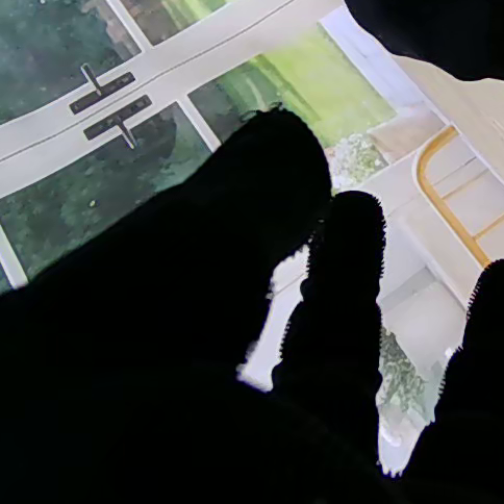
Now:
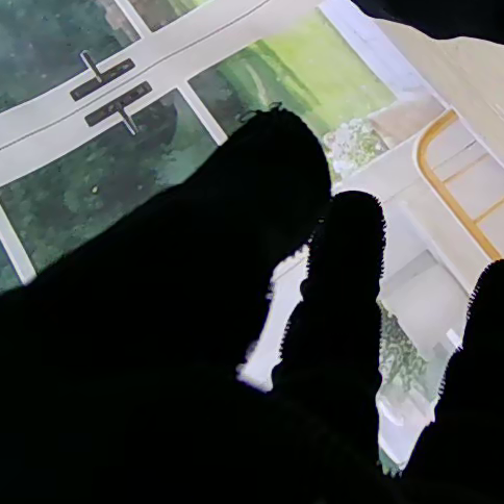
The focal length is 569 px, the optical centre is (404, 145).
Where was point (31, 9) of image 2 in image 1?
[32, 22]
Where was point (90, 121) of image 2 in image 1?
[88, 134]
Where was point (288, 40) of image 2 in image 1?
[289, 54]
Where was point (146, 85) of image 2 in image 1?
[145, 99]
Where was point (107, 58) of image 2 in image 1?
[107, 72]
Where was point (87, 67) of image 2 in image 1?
[87, 80]
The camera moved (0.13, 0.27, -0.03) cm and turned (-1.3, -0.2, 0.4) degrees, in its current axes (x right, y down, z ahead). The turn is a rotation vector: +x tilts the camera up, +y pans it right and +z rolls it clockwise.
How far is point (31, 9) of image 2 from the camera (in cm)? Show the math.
Match in image 1: (32, 22)
Lens distortion: small
Corrected for the turn = (32, 22) rotated by (1.3, 0.2, -0.4) degrees = (32, 11)
Shift in y = 11 − 9 = 2 px, too small to triangulate
Depth ≈ 68.8 cm
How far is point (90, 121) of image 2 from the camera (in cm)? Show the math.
Match in image 1: (88, 134)
Lens distortion: small
Corrected for the turn = (88, 134) rotated by (1.3, 0.2, -0.4) degrees = (90, 123)
Shift in y = 123 − 121 = 2 px, too small to triangulate
Depth ≈ 65.0 cm
